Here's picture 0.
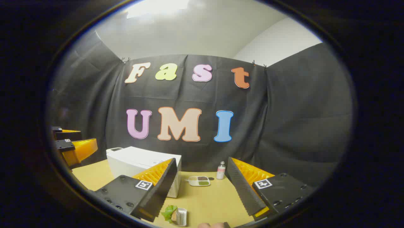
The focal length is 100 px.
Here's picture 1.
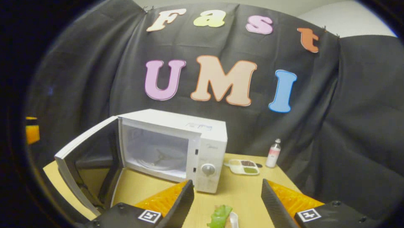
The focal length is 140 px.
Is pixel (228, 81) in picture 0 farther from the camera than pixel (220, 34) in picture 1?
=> yep
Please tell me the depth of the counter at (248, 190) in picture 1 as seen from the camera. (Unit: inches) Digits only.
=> 18.0
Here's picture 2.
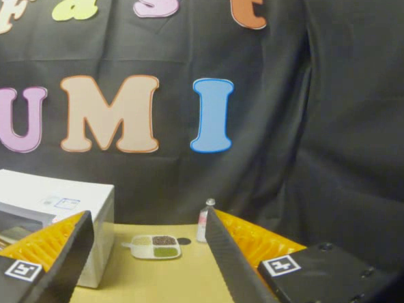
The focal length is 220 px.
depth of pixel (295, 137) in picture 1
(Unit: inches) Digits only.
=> 30.3
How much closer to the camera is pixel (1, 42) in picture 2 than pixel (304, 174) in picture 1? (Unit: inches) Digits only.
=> 7.4
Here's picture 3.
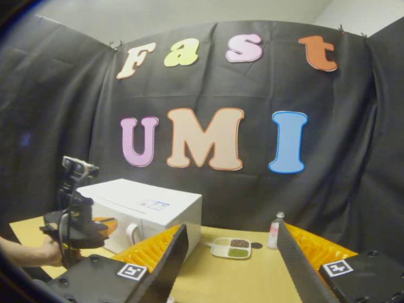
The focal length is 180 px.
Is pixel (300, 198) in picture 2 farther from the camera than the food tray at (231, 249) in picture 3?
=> yep
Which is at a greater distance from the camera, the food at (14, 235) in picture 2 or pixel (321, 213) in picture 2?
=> pixel (321, 213) in picture 2
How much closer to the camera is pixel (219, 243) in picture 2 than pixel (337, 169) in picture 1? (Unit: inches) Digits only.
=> 13.0
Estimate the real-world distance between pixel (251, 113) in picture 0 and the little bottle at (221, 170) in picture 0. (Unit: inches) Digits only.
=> 25.6
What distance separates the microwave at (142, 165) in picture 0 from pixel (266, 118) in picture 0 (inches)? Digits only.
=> 44.5
